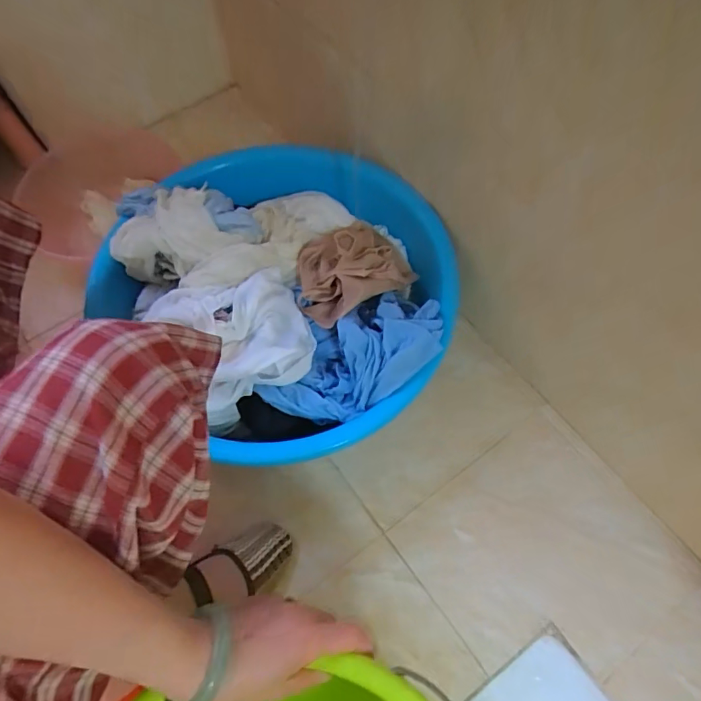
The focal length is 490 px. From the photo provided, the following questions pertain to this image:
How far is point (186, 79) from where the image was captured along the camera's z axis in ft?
3.12

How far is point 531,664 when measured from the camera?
609 millimetres

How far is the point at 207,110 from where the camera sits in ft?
3.35

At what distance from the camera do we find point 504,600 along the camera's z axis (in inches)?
25.10

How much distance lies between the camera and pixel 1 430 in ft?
0.95

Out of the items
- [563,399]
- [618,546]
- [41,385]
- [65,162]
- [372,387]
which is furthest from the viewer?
[65,162]

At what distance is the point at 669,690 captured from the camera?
0.59 metres

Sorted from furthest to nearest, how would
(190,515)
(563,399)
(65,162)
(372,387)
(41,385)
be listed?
(65,162) > (563,399) > (372,387) > (190,515) > (41,385)

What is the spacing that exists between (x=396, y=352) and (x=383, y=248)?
0.18 metres

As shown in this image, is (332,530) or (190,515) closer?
(190,515)

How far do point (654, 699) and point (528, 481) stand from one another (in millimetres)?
283

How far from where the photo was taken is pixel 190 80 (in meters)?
0.95

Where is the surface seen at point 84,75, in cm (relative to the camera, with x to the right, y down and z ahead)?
(-55.3, -57.3, 101.0)

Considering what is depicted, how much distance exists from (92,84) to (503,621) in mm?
1240

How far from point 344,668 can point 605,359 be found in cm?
49.0

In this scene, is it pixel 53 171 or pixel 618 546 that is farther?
pixel 53 171

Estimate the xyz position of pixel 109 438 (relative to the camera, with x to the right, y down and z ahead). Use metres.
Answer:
(-0.148, 0.054, 0.298)

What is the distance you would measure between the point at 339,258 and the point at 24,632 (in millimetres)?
484

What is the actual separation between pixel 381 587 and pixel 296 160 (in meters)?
0.63

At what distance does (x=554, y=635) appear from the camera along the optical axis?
0.62 m

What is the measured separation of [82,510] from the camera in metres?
0.30

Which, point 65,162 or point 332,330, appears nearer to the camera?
point 332,330

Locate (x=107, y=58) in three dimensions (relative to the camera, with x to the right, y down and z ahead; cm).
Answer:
(-47.8, -57.6, 95.5)
